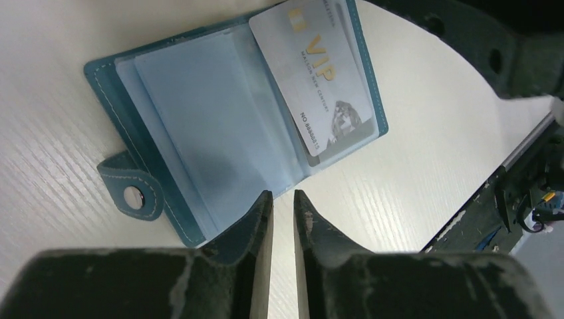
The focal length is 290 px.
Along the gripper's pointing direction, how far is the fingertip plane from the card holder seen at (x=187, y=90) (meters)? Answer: Estimated 0.034 meters.
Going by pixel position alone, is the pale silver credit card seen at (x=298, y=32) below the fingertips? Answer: No.
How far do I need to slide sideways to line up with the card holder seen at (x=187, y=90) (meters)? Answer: About 0.046 meters to the left.
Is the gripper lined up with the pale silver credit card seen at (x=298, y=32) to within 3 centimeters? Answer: no
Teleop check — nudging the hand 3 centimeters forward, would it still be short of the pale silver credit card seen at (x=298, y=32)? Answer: yes
